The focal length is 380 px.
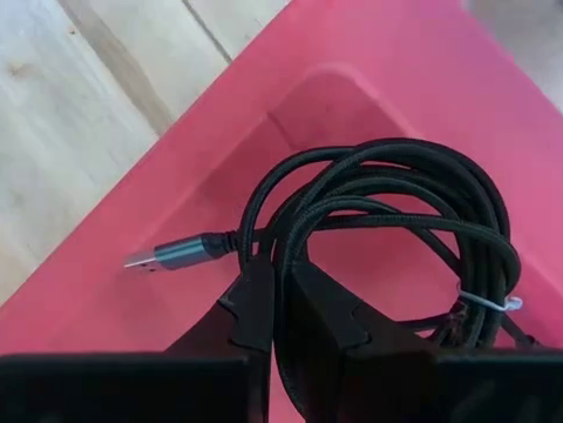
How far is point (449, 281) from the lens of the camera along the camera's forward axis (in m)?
0.18

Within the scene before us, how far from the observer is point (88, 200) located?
0.17m

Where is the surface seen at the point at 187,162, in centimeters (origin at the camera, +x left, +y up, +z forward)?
(4.2, 2.2, 16.7)

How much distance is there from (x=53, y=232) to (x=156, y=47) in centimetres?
9.5

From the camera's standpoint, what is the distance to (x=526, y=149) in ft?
0.56

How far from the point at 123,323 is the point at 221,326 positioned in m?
0.13

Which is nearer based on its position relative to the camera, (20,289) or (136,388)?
(136,388)

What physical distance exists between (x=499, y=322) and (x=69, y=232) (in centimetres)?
17.2

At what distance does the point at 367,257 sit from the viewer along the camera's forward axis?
6.84 inches

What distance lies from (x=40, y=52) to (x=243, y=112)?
0.311 feet

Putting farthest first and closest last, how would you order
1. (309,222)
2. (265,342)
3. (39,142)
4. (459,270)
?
(39,142) → (459,270) → (309,222) → (265,342)

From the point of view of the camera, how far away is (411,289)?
0.18 m

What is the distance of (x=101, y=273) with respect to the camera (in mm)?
170

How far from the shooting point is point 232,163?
168 millimetres

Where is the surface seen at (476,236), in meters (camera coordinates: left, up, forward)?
(-0.059, -0.008, 0.121)

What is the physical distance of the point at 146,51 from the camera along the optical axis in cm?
16.2

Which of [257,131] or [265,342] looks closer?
[265,342]
